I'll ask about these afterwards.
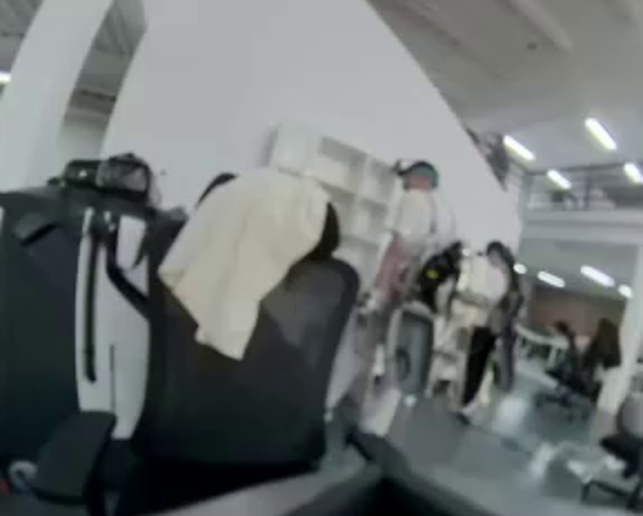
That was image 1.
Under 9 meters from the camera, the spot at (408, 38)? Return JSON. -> {"answer": true}
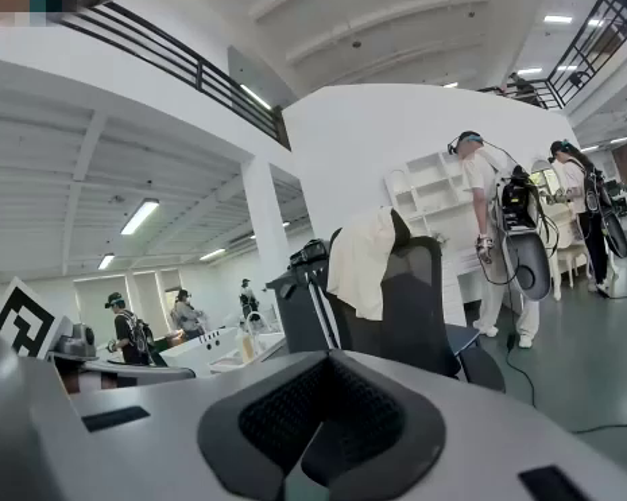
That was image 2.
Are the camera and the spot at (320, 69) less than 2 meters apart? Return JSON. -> {"answer": false}
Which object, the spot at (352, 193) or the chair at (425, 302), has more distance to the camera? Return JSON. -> {"answer": "spot at (352, 193)"}
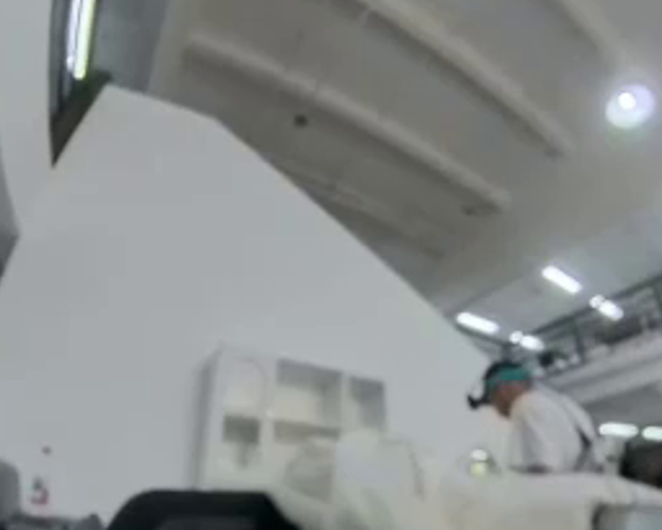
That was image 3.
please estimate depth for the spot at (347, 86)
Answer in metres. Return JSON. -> {"answer_m": 5.20}
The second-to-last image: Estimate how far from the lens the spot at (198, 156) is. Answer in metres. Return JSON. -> {"answer_m": 2.09}
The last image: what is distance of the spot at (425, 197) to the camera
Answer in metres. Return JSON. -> {"answer_m": 6.35}
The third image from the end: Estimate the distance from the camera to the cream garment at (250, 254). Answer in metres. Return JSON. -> {"answer_m": 0.76}
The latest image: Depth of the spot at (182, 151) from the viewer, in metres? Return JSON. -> {"answer_m": 2.58}
